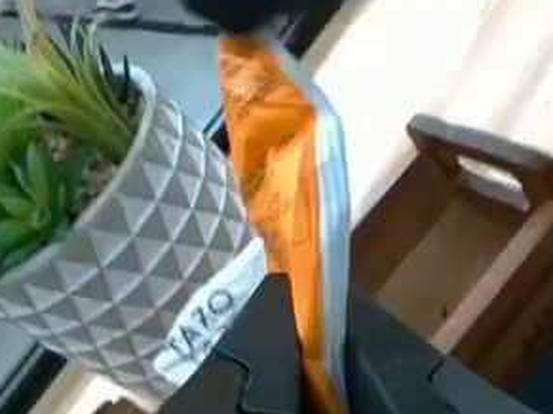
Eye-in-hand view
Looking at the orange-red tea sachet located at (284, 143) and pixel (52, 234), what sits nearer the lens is the orange-red tea sachet located at (284, 143).
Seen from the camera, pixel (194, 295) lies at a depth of 24.4 centimetres.
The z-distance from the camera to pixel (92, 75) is 25.7 centimetres.
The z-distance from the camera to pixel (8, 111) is 24.5 centimetres.
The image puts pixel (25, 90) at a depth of 24.4 centimetres.
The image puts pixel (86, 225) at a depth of 23.0 centimetres.
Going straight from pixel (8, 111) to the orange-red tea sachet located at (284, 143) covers 18.3 centimetres.
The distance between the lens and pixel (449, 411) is 6.3 centimetres.
